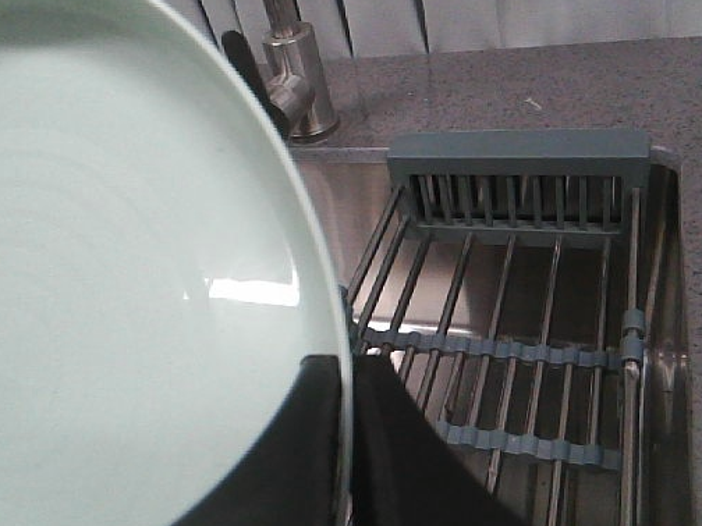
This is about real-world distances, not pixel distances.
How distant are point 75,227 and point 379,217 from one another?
41.0cm

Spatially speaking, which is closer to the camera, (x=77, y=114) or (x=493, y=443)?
(x=77, y=114)

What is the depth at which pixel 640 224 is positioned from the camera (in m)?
0.459

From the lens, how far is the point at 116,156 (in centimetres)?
15.0

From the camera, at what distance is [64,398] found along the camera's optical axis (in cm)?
14.8

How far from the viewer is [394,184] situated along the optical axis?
0.551 metres

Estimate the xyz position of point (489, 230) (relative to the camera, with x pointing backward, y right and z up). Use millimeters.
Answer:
(-545, 110, 26)

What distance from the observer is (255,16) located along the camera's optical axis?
27.89 inches

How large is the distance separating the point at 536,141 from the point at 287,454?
1.507 ft

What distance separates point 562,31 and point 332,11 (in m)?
0.222

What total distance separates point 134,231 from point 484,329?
36.6cm

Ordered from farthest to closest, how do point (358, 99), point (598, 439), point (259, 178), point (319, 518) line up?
point (358, 99) > point (598, 439) > point (259, 178) > point (319, 518)

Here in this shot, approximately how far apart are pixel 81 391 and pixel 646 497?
285 mm

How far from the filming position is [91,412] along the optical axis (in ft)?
0.479

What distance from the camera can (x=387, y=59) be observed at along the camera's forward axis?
676 mm

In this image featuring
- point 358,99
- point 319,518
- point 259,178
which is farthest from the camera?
point 358,99

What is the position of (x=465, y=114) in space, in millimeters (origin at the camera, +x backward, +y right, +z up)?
(-563, 95, 123)

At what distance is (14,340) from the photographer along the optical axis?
0.154 m

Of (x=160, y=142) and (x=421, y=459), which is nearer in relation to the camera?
(x=421, y=459)

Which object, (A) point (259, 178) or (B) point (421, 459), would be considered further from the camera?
(A) point (259, 178)

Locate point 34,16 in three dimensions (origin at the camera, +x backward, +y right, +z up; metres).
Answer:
(-0.149, -0.069, 0.054)

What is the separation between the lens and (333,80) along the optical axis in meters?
0.669

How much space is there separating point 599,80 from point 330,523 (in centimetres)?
55.5
